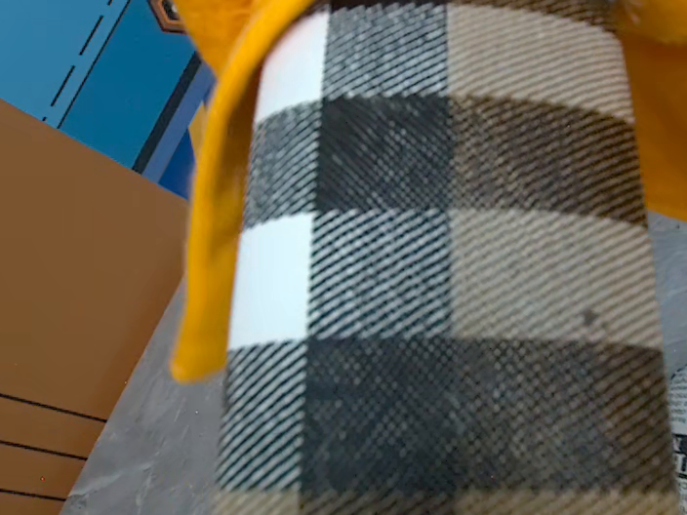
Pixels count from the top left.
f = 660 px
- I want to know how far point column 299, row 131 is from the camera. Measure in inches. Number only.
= 3.5
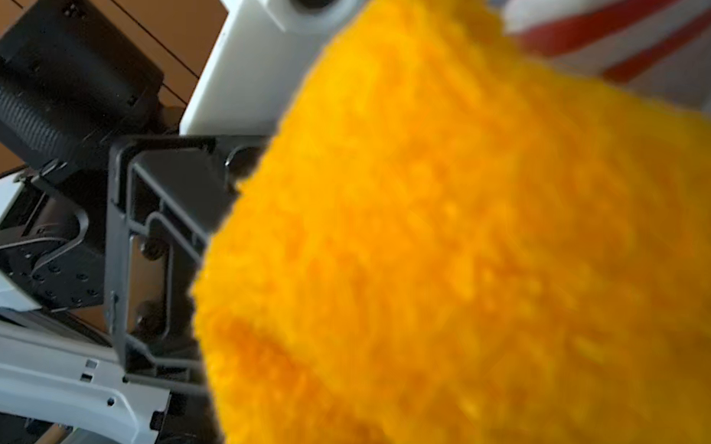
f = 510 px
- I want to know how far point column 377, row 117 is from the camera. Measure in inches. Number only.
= 2.3
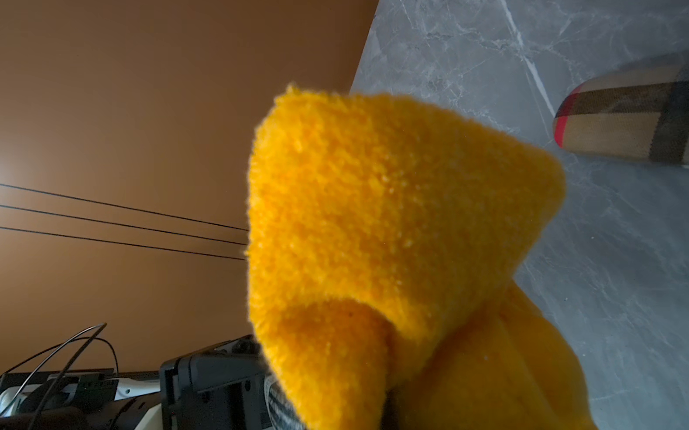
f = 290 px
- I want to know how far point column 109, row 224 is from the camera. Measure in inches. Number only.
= 23.7
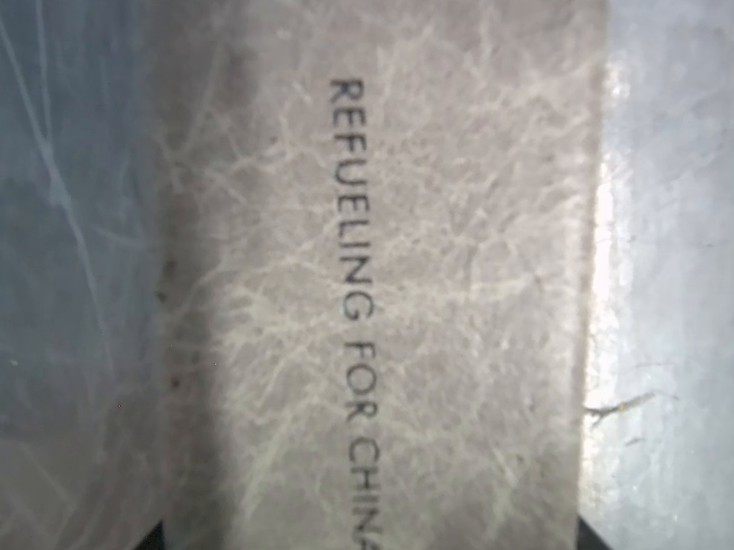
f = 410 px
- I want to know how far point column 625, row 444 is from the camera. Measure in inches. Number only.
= 4.0
